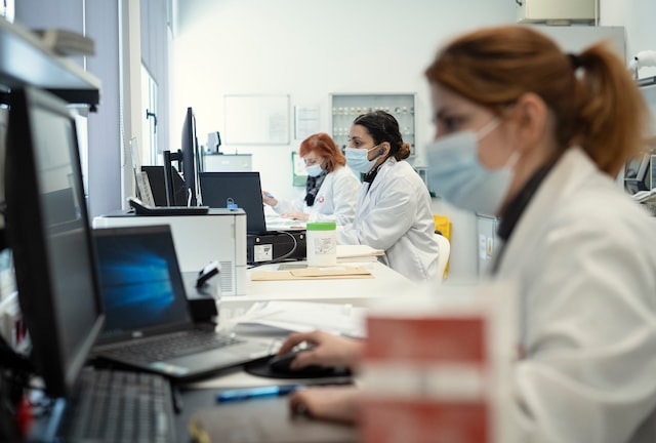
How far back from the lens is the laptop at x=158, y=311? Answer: Around 1.9 m
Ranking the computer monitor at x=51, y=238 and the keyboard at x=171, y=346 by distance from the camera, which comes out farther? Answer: The keyboard
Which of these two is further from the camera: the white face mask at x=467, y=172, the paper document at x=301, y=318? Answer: The paper document
